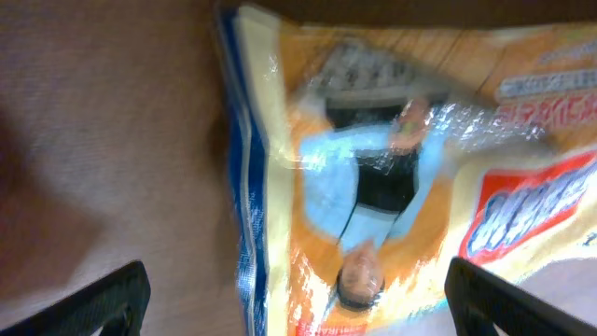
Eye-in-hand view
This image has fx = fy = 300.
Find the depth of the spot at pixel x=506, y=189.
Estimated at 0.118 m.

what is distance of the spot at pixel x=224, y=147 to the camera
I'd estimate 0.110 m.

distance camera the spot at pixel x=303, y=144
Close to 0.099 m.

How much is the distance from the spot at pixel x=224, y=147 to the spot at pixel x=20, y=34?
It's about 0.064 m.

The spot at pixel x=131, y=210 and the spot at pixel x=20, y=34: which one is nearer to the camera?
The spot at pixel x=20, y=34 is nearer.

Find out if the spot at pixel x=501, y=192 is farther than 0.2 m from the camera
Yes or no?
No.

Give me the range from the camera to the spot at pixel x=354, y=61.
Roughly 0.098 m.

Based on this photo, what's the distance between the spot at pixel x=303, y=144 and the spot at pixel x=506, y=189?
About 0.084 m.

